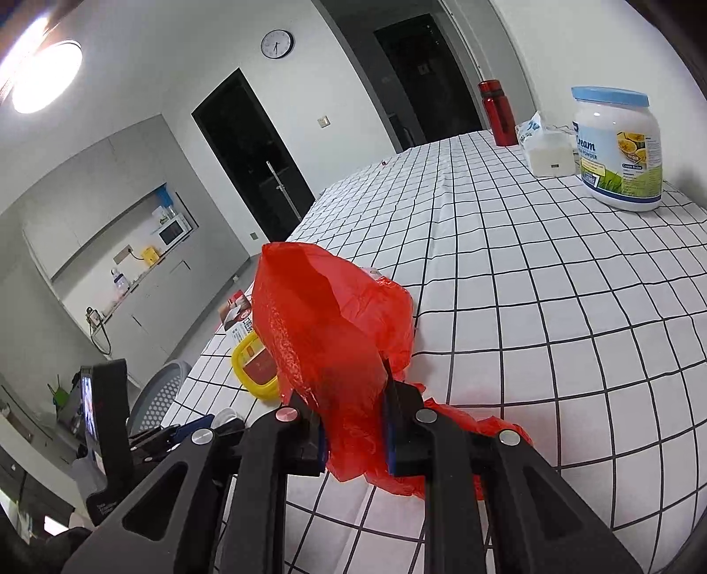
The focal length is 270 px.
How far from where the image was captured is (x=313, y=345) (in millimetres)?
88

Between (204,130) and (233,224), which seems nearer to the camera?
(204,130)

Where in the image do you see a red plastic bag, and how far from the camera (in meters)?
[332, 327], 0.092 meters

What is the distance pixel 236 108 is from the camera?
2004 millimetres

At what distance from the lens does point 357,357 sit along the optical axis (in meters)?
0.092

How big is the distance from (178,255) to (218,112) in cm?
157.6

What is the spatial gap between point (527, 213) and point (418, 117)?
10.959 ft

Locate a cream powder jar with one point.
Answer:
[619,146]

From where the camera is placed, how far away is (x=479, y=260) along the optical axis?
0.886 ft

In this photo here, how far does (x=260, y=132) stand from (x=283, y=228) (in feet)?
4.100

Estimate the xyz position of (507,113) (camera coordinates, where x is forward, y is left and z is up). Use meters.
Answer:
(0.479, -0.381, 0.475)

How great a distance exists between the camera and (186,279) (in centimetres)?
244.7

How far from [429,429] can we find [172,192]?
10.872ft

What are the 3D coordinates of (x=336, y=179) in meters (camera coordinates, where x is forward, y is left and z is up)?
(2.297, 0.173, 1.112)

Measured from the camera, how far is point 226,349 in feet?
1.213

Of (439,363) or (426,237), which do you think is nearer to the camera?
(439,363)

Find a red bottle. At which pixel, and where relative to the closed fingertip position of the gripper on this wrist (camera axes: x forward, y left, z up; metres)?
[497, 113], offset (0.360, -0.355, 0.511)

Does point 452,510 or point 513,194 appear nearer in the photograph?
point 452,510

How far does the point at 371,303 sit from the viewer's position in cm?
11.5

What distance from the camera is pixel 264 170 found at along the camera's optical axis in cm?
286.2

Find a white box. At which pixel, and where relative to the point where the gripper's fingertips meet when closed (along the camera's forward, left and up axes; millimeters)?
(550, 157), offset (183, -319, 274)
